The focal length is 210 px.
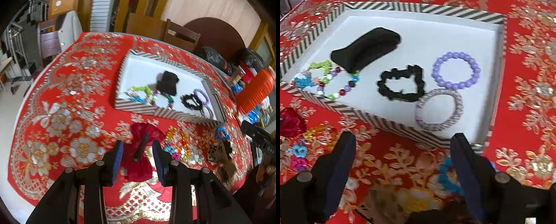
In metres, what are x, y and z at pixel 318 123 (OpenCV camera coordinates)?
(-0.138, 0.018, 0.270)

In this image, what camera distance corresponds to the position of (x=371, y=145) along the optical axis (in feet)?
0.795

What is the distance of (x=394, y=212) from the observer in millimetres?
167

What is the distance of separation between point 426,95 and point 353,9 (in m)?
0.275

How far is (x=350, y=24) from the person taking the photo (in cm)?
38.9

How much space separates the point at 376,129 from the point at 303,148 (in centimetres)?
10.4

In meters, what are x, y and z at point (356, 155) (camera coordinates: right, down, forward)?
(-0.071, 0.053, 0.237)

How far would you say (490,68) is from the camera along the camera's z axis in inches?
10.98

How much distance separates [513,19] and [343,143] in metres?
0.372

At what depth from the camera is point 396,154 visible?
23.2cm

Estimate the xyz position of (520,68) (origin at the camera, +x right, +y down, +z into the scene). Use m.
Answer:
(0.152, -0.058, 0.274)

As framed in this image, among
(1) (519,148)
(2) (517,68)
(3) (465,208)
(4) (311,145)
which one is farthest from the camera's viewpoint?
(2) (517,68)

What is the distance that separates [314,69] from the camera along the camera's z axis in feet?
1.059

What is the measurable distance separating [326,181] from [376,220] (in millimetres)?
110

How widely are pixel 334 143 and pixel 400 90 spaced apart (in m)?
0.107

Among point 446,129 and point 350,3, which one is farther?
point 350,3

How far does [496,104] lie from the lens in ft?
0.680

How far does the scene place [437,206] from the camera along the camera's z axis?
0.196 meters

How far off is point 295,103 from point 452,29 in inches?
11.40

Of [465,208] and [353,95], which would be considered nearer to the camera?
[465,208]

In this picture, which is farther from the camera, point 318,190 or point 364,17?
point 364,17

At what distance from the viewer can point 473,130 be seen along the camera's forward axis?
0.233m

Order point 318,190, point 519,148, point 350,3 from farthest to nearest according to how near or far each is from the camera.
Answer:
point 350,3
point 519,148
point 318,190
